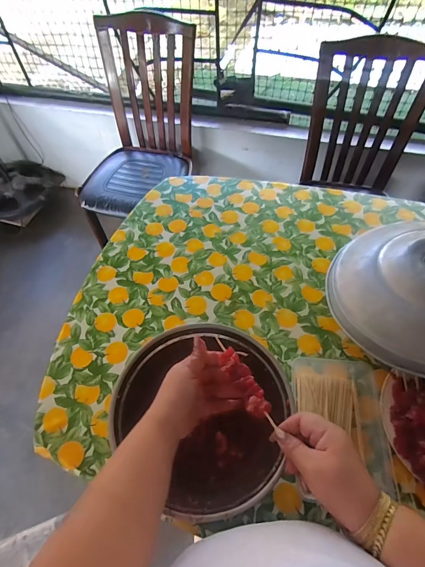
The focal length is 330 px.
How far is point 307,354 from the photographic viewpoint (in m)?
0.696

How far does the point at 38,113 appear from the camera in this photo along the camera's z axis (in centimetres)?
166.4

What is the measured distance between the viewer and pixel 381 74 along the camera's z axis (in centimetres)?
114.4

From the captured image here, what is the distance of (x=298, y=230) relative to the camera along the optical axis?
878 millimetres

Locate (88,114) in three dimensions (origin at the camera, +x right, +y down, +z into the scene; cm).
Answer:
(-61.6, -83.9, 163.9)

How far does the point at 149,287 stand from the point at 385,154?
1115mm

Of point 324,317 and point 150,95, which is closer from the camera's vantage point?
point 324,317

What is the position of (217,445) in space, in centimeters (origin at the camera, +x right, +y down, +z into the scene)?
(0.9, 28.3, 57.6)

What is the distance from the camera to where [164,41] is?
125.5 centimetres

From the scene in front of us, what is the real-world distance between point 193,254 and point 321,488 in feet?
1.938

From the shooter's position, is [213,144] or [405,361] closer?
[405,361]

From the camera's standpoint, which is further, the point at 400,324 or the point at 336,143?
the point at 336,143

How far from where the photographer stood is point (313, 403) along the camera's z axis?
2.037 ft

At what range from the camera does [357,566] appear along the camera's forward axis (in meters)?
0.255

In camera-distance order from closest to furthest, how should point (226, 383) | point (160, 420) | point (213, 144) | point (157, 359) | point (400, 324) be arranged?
point (160, 420) → point (226, 383) → point (400, 324) → point (157, 359) → point (213, 144)

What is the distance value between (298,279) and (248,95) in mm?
1092

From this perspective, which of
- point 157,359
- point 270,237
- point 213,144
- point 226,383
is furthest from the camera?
point 213,144

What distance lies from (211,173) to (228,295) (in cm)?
110.0

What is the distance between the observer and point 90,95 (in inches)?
60.89

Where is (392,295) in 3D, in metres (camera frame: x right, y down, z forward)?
(0.313, 0.021, 0.571)

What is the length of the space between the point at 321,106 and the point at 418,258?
2.855ft

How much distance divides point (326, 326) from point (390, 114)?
972 mm

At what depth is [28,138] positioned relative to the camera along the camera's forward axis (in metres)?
1.801
